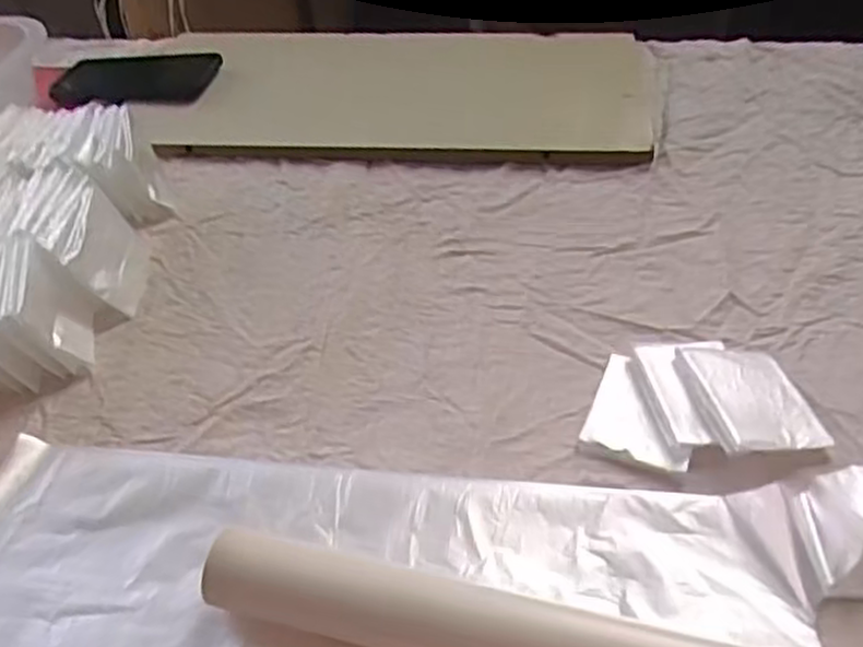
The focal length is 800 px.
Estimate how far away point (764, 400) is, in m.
0.470
